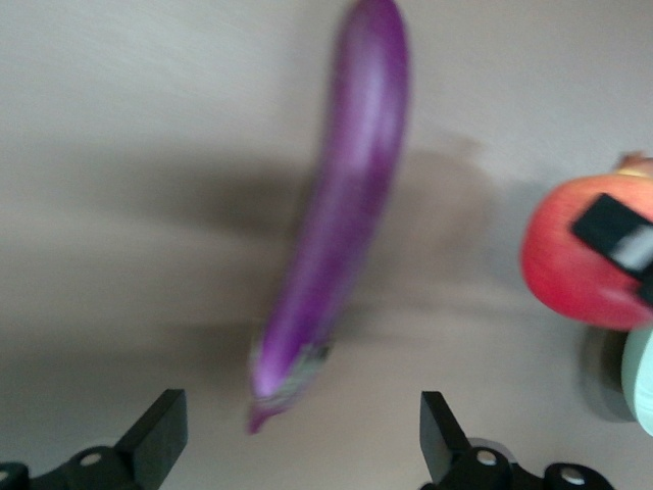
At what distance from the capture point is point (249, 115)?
0.199 metres

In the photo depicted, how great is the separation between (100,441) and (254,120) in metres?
0.205

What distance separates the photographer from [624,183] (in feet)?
0.587

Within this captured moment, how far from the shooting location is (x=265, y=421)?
258mm

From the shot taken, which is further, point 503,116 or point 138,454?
point 503,116

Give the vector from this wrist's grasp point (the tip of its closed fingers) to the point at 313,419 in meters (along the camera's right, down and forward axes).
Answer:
(-0.001, 0.054, 0.107)

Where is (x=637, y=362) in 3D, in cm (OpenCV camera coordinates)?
(24.3, 8.9, 30.9)

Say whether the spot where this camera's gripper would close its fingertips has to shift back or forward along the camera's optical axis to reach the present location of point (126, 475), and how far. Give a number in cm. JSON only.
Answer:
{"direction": "back", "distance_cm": 7.0}

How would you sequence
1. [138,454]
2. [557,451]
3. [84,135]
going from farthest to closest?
[557,451], [84,135], [138,454]

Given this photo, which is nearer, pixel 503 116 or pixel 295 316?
pixel 295 316

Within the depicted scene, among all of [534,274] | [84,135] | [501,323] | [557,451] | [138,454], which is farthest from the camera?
[557,451]

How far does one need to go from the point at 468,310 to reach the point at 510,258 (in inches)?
1.85

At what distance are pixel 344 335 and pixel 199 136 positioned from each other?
0.147 m

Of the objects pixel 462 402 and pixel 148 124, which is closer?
pixel 148 124

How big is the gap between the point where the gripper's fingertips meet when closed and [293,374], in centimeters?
5.3

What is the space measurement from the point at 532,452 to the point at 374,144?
0.336m

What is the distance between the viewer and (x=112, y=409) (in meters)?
0.226

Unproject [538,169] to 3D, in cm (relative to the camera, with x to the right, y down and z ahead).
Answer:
(13.9, -5.3, 26.1)

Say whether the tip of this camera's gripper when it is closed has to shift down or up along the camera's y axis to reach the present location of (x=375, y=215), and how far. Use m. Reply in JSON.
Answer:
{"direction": "up", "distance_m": 0.079}

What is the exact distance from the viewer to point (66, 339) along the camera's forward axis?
207 millimetres

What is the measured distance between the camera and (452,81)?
0.738ft

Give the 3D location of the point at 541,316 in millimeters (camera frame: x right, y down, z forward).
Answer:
(166, 53, 307)

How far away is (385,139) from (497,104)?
0.096 meters

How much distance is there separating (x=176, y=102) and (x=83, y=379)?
0.157m

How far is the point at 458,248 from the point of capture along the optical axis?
261 mm

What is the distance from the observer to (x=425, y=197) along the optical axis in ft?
0.792

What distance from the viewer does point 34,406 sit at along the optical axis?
0.213 meters
